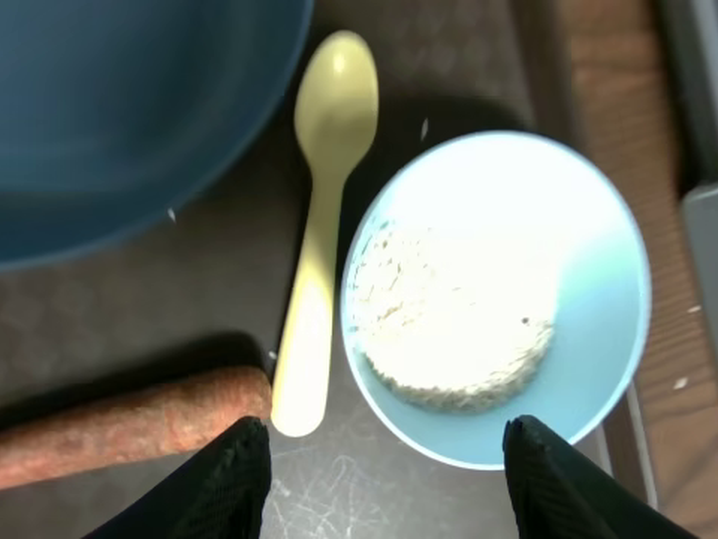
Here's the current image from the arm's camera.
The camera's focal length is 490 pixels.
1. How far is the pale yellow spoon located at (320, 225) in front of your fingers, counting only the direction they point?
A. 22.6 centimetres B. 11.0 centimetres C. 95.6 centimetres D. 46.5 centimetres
B
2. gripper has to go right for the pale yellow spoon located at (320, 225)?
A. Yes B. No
B
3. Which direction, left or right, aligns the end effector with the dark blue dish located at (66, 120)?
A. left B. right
A
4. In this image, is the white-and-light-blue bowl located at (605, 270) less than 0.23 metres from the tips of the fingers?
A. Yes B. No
A
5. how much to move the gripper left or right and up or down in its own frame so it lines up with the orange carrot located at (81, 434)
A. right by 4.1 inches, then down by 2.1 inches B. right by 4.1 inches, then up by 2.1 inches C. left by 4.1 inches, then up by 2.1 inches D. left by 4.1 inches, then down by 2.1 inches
D
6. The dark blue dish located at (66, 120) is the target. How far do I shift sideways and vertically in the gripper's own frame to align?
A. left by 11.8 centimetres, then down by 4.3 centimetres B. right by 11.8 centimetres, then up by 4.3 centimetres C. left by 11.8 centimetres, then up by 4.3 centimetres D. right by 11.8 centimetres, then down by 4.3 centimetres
C
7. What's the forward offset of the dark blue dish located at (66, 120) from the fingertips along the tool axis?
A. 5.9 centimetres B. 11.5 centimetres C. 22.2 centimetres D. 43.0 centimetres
B
